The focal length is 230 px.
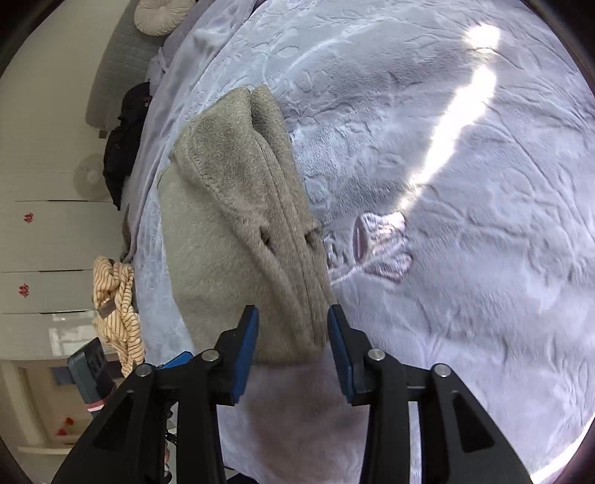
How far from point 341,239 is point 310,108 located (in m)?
0.11

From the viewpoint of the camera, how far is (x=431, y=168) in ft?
0.34

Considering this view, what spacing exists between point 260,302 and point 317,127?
138mm

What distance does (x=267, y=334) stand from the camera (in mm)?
151

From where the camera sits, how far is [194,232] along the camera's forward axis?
208mm

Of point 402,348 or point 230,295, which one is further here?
point 230,295

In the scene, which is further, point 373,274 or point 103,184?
point 103,184

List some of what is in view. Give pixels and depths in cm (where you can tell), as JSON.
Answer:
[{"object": "pale lilac plush blanket", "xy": [464, 260], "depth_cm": 9.2}, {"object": "striped yellow cloth", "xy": [119, 309], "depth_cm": 66.4}, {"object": "round cushion", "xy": [161, 14]}, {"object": "dark garment", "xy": [124, 141], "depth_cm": 77.3}]

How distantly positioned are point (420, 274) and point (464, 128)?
8.7 cm

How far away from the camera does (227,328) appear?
0.19 metres

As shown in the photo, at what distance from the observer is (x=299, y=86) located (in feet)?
0.52

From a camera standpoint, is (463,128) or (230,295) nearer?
(463,128)

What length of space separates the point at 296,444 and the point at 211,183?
0.757ft

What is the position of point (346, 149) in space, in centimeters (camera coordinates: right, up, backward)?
(3.7, 7.2, -14.2)

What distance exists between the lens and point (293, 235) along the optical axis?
14.8 centimetres

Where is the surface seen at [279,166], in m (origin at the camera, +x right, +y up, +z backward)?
(-0.010, 0.065, -0.161)

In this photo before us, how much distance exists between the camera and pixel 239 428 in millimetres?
194

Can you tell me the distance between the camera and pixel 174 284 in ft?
0.77
